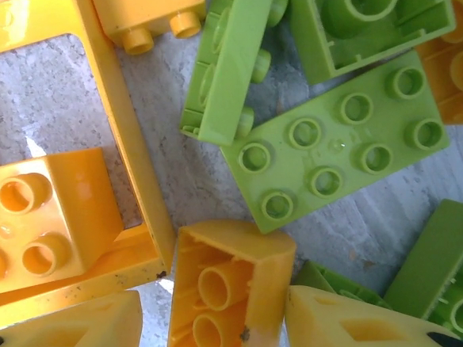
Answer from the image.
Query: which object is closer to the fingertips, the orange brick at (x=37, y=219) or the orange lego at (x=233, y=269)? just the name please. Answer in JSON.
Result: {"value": "orange lego"}
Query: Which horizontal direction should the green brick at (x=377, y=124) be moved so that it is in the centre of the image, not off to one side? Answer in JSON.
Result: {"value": "left"}
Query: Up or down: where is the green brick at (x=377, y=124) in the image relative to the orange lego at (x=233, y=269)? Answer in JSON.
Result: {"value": "up"}
